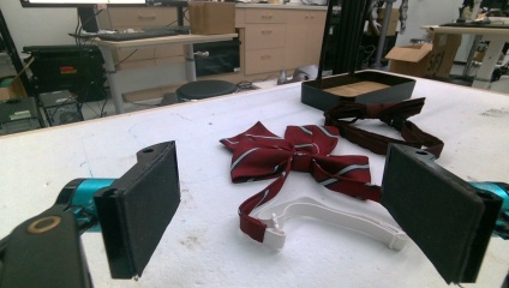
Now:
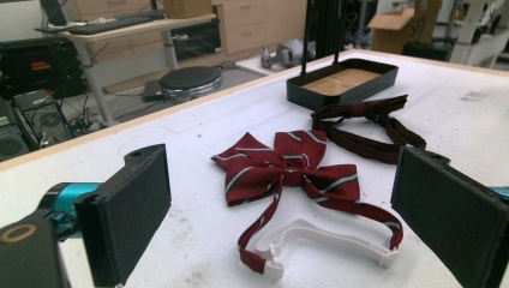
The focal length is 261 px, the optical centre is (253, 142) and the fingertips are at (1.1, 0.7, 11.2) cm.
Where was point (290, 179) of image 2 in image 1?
[298, 162]
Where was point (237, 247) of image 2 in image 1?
[237, 216]
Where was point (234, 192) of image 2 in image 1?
[240, 169]
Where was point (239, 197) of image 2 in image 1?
[244, 174]
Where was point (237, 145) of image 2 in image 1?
[247, 132]
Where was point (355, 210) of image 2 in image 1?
[366, 194]
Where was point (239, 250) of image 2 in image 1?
[240, 216]
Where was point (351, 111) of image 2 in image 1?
[365, 110]
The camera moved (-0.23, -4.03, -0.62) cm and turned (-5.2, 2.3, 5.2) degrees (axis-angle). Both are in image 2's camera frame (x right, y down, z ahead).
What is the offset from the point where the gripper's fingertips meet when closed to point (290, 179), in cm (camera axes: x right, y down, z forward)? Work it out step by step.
Match in image 1: (298, 162)
Lens distortion: small
With the camera's turn undone = (298, 162) rotated by (5.2, -2.3, -5.2) degrees = (288, 135)
Shift in y = 135 - 179 = -44 px
Pixels from centre = 135 - 142 = -7 px
Depth = (focal length · move down - pixels from centre · move ahead) / shift = (261 · (-4.03) - (-7) · (-0.62)) / (-44) = (-1051.83 - 4.34) / (-44) = -1056.17 / (-44) = 24.0 cm
Right of the camera = (x - centre x) · depth / focal length = (290 - 253) · 24.0 / 261 = 3.4 cm
Down from the camera = (y - centre y) · depth / focal length = (179 - 142) · 24.0 / 261 = 3.4 cm
Offset = (right, down, depth) - fingertips = (3.4, 3.4, 24.0) - (1.1, 0.7, 11.2) = (2.3, 2.7, 12.8) cm
If I closed now, would that point be between the fingertips? no
